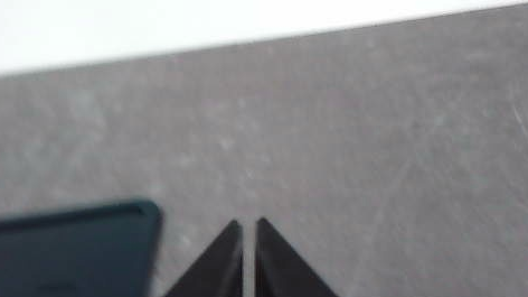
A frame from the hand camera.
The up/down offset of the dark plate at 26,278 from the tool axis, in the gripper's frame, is 0.18 m down.
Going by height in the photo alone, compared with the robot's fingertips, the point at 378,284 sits lower.
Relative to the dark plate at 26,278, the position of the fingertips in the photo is higher.
